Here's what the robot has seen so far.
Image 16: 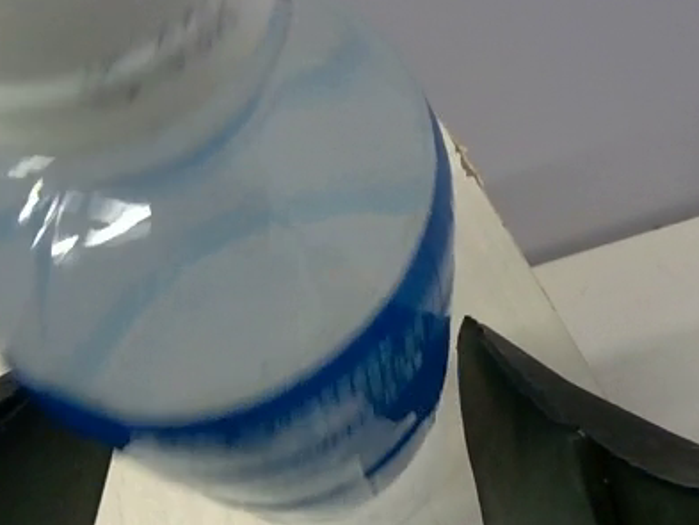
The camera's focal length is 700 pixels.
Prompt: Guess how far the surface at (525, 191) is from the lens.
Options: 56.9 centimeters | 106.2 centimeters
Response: 56.9 centimeters

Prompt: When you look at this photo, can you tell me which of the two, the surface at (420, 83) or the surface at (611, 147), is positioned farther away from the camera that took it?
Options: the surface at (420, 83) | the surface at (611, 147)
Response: the surface at (611, 147)

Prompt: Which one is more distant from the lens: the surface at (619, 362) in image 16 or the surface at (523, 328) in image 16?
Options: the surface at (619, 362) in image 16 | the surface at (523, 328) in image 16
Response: the surface at (619, 362) in image 16

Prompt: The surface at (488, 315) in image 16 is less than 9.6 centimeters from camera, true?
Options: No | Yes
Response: No

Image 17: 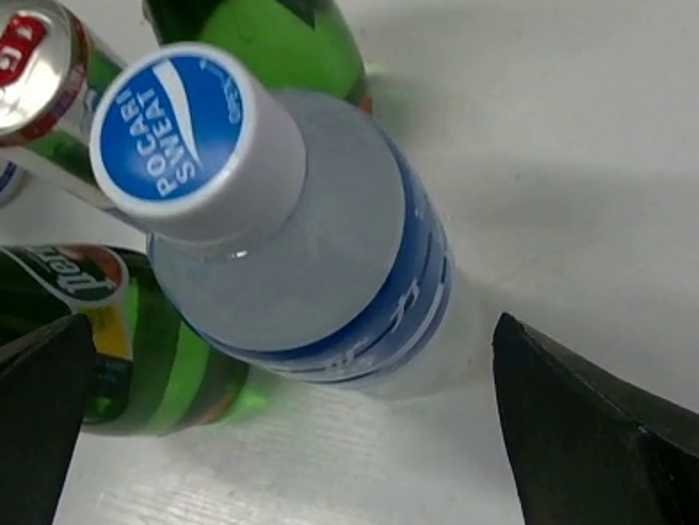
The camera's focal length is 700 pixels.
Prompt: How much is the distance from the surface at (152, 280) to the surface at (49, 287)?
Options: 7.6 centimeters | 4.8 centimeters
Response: 4.8 centimeters

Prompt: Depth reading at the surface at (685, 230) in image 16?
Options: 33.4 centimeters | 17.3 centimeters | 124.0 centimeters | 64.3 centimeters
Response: 64.3 centimeters

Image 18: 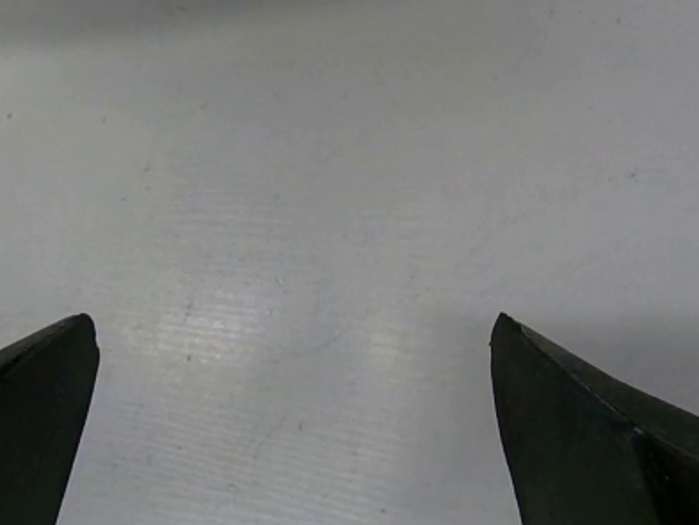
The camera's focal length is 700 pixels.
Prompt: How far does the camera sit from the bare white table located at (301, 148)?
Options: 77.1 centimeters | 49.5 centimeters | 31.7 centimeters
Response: 31.7 centimeters

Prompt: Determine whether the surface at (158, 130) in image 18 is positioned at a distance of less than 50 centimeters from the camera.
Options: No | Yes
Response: Yes

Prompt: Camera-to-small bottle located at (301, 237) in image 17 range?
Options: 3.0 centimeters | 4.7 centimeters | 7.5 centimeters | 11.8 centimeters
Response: 11.8 centimeters

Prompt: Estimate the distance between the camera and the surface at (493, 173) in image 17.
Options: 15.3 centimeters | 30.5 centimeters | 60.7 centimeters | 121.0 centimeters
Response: 30.5 centimeters

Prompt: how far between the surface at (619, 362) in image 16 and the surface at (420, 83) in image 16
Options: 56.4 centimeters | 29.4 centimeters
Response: 29.4 centimeters

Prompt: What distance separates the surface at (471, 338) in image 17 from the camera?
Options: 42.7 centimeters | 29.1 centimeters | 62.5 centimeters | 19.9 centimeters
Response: 29.1 centimeters

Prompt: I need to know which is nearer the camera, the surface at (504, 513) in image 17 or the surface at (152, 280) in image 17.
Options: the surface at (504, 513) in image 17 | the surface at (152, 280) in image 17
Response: the surface at (152, 280) in image 17

